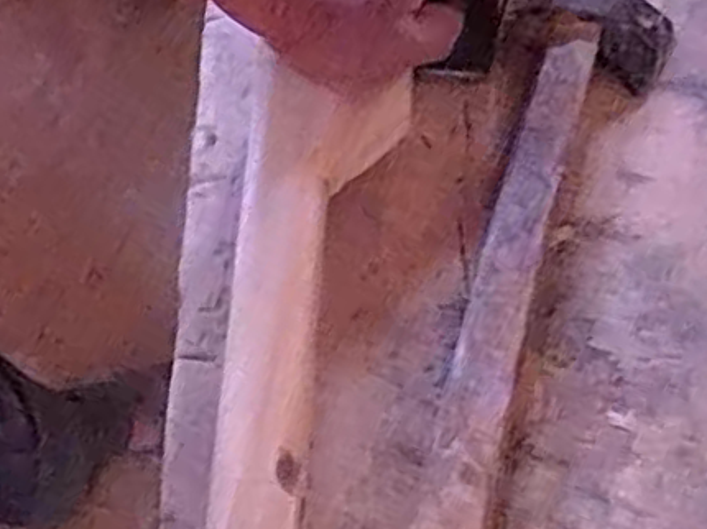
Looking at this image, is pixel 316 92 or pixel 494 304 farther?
pixel 316 92

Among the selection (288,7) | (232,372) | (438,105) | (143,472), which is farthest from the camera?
(143,472)

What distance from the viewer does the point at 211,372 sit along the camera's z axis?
0.496 meters

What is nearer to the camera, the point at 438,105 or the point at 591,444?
the point at 591,444

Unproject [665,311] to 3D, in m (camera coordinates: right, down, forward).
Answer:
(0.154, 0.023, 0.490)

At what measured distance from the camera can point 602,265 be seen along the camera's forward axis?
1.656 ft

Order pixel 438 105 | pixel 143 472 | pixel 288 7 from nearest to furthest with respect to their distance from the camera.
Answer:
pixel 288 7 → pixel 438 105 → pixel 143 472

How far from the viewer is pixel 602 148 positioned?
0.534 meters

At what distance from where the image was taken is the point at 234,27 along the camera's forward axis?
579 mm

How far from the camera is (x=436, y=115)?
1.795 feet

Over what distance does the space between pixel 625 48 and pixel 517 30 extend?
61 mm

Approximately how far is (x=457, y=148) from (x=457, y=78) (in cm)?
4.3

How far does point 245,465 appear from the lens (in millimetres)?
421

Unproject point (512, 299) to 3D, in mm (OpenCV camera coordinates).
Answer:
(74, 16, 464)

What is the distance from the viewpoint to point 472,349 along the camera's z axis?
1.499 feet

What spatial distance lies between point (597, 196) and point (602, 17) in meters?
0.101

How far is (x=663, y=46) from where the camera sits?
55.5cm

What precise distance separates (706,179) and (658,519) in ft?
0.599

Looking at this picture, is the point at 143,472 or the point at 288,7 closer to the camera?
the point at 288,7

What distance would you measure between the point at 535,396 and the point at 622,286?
0.244 ft

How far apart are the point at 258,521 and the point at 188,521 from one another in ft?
0.210

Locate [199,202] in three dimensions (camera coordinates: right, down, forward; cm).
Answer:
(-8.2, -3.3, 54.1)

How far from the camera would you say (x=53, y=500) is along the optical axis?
1.134 meters
